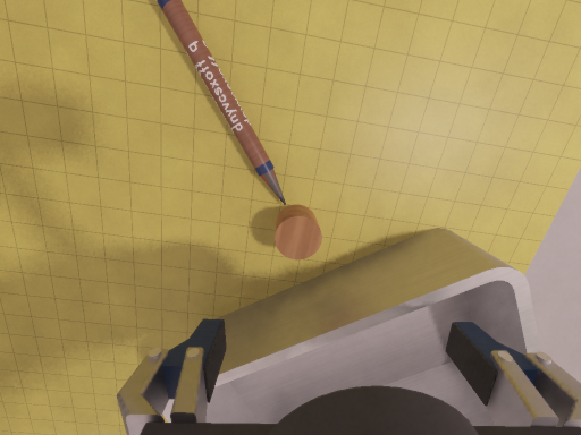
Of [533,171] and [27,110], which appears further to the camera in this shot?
[533,171]

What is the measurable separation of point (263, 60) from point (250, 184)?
0.07m

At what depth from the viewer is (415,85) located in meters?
0.15

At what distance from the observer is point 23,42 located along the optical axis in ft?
0.45

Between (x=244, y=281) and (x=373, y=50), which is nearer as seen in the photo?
(x=373, y=50)

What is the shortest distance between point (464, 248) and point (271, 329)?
128mm

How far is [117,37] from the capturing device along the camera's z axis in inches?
5.47

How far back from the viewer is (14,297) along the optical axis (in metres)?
0.19

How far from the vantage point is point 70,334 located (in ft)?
0.67

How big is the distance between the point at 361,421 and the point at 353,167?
0.451ft

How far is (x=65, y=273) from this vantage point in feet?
0.61

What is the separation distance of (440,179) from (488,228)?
5.5 cm

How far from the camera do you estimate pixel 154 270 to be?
0.611ft

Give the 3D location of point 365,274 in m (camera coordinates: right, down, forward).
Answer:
(0.050, 0.038, 0.168)

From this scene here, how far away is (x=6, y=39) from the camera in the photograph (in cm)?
13.8

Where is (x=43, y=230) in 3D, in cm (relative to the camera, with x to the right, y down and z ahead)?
(-17.1, 0.9, 17.4)
